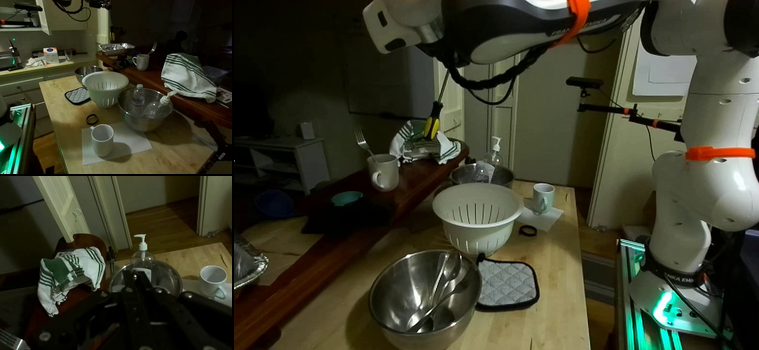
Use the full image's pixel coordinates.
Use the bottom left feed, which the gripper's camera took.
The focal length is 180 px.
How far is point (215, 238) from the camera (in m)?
2.088
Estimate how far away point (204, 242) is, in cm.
208.8
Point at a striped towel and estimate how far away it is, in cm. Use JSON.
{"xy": [88, 266], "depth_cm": 62.4}
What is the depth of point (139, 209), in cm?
294.3
